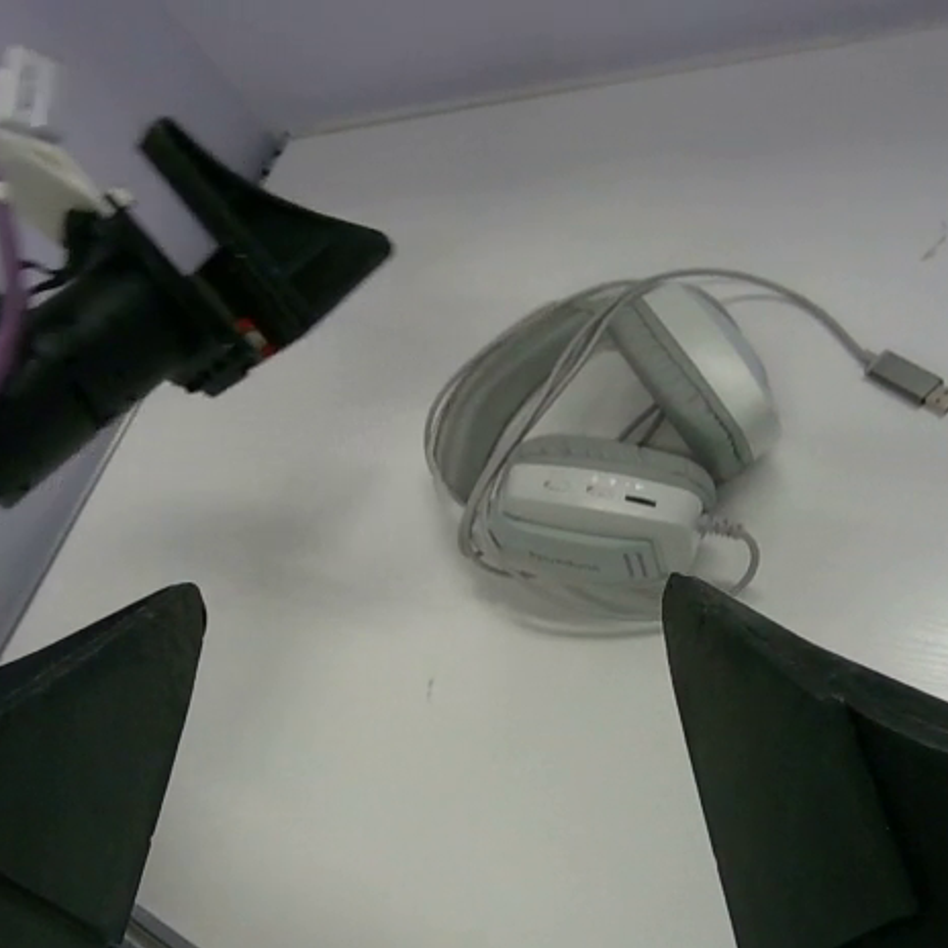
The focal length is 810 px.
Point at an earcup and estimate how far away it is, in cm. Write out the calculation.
Pixel: (562, 450)
Edges: (523, 443), (714, 487)
Size in the image = √((714 - 523)² + (487 - 443)²) = 196 px
Actual size ≈ 9.5 cm
Depth = focal length · actual size / size in the image = 810 · 9.5 / 196 = 39.3 cm
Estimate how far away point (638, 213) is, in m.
0.577
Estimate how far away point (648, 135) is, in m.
0.609
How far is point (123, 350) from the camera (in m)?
0.335
